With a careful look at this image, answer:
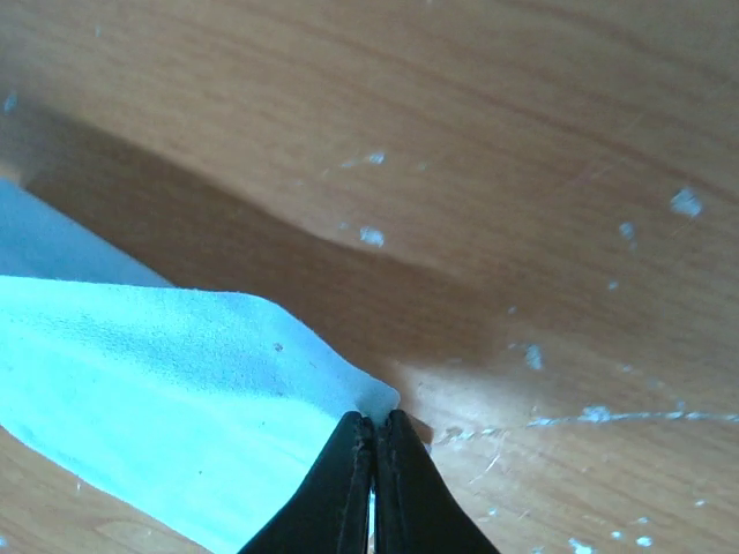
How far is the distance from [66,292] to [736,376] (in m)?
0.167

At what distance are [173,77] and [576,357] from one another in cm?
11.8

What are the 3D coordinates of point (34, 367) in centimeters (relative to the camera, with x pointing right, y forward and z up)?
(-10.4, 13.9, -2.9)

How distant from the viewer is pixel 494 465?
0.118 m

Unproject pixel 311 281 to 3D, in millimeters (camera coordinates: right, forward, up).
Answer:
(-15, 115, -2)

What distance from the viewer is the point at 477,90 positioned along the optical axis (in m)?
0.097

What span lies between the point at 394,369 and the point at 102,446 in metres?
0.099

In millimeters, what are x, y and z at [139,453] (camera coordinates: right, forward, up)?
(-72, 139, -55)

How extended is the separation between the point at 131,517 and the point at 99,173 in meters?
0.111

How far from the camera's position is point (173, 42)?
107 mm

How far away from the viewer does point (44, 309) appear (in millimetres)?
125

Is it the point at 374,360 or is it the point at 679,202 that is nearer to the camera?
the point at 679,202

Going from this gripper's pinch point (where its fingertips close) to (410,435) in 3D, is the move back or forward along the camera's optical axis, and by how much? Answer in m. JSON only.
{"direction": "back", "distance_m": 0.017}

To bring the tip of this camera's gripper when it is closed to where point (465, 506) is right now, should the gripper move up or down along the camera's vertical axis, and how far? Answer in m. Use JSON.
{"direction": "down", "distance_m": 0.030}

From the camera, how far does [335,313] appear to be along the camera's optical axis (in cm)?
11.6

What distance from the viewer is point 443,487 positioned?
0.062 meters

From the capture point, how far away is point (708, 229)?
0.094 meters

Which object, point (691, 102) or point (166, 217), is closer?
point (691, 102)

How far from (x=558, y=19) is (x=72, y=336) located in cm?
14.6

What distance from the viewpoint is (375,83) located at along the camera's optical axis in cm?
10.0

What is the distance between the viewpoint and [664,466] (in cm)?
10.9

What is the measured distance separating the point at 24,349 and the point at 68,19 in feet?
0.315

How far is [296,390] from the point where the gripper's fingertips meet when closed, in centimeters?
2.7

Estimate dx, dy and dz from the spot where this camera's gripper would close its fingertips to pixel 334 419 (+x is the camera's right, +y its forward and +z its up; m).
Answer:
(-0.010, 0.016, -0.003)
